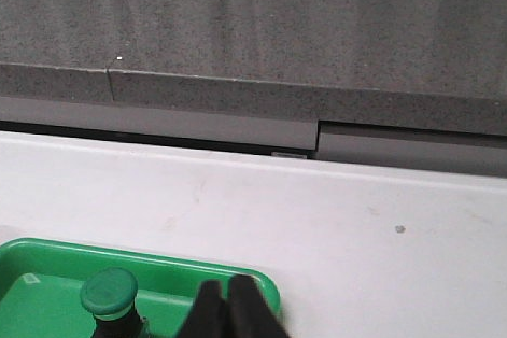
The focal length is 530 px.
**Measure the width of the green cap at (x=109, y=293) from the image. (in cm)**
Looks like 3.6 centimetres.

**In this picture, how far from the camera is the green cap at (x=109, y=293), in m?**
0.356 metres, roughly.

